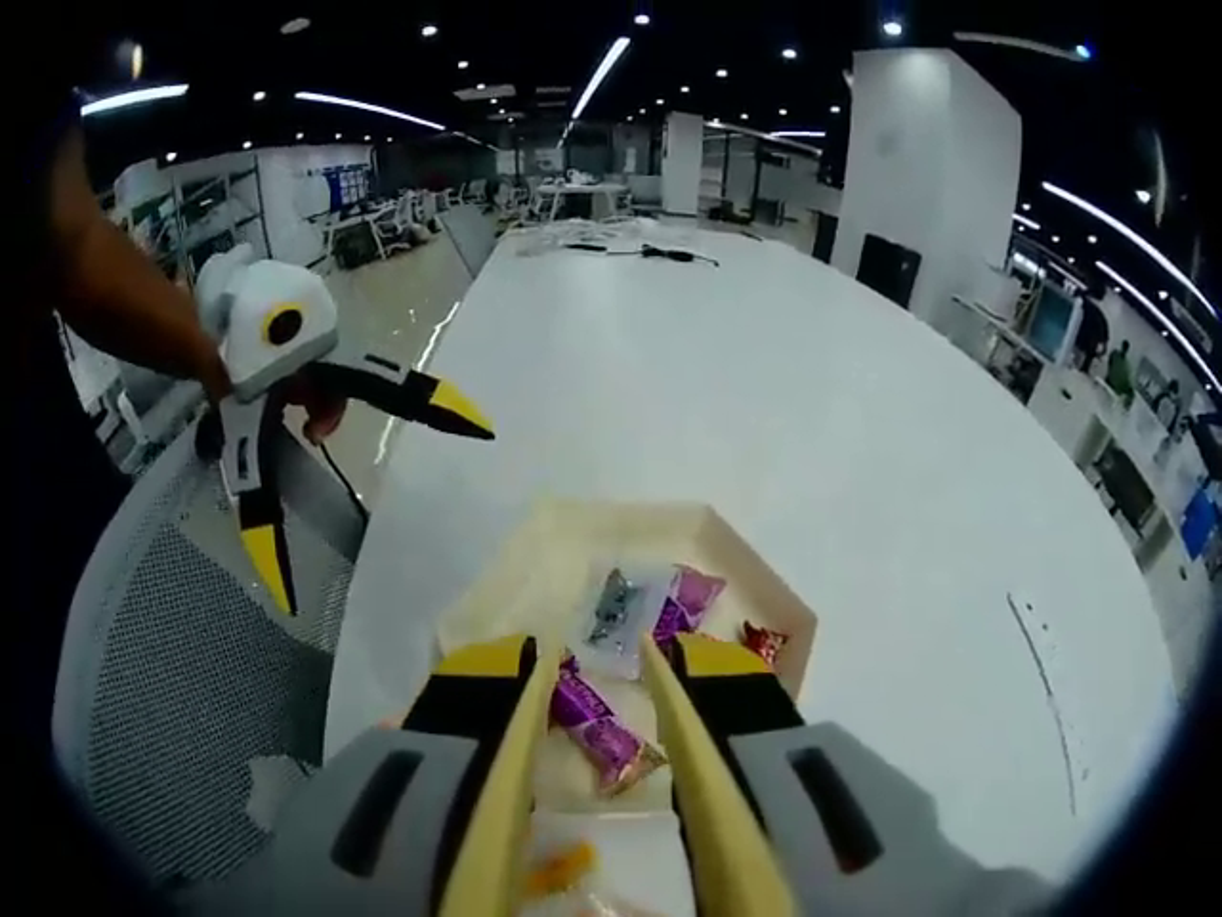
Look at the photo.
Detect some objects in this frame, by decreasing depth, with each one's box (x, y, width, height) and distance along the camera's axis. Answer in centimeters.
- white pillar: [661, 113, 42, 103], 440.6 cm
- beige hexagonal tray: [437, 499, 378, 313], 25.7 cm
- purple candy: [672, 564, 54, 65], 23.5 cm
- clear plastic packet: [569, 565, 109, 115], 23.1 cm
- purple candy: [653, 598, 42, 52], 21.8 cm
- red candy: [741, 623, 49, 44], 20.9 cm
- purple candy: [550, 657, 114, 138], 16.2 cm

